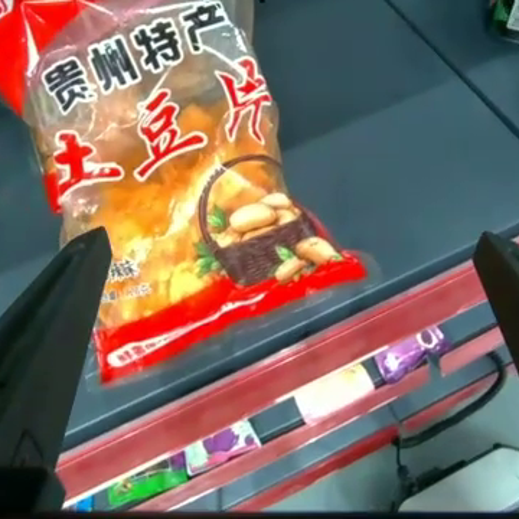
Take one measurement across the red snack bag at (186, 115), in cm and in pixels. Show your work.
Physical span ≈ 14.9 cm
Opposite edges: (44, 185), (263, 78)
Span in pixels = √((263 - 44)² + (185 - 78)²) = 244 px
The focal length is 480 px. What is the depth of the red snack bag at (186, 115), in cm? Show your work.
Distance from the camera = focal length × physical span / span in pixels = 480 × 14.9 / 244 = 29.3 cm
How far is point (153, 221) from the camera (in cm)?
27.6
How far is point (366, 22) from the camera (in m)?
0.434
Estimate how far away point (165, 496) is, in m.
0.650
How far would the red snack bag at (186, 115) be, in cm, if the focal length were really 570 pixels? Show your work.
Distance from the camera = focal length × physical span / span in pixels = 570 × 14.9 / 244 = 34.8 cm
